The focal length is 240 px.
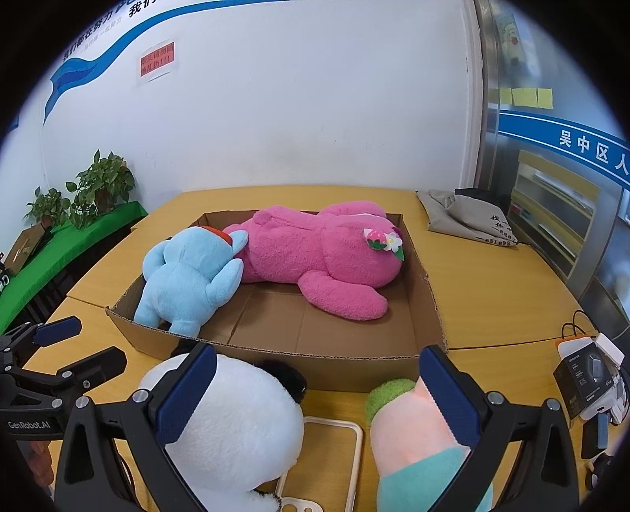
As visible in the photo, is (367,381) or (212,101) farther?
(212,101)

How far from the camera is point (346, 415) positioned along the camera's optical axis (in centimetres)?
24.3

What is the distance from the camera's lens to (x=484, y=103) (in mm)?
628

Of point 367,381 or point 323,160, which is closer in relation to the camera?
point 367,381

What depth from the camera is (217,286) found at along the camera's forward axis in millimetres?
326

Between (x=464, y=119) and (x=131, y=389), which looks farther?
(x=464, y=119)

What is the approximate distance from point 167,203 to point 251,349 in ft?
3.24

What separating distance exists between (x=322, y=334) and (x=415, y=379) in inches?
5.75

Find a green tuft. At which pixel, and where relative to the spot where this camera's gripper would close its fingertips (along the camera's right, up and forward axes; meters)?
[388, 396], offset (0.066, -0.079, 0.070)

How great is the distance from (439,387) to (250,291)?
36.8 centimetres

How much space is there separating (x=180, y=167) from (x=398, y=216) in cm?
103.9

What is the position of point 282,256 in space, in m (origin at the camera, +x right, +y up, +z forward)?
(-0.052, 0.025, 0.374)

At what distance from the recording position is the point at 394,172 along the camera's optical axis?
906 millimetres

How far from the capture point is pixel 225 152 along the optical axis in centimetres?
91.6

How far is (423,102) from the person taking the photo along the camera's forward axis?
0.71 m

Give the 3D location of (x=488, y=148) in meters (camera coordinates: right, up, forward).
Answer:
(0.722, 0.520, 0.727)

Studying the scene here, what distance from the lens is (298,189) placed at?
3.061 ft

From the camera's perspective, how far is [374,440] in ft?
0.58
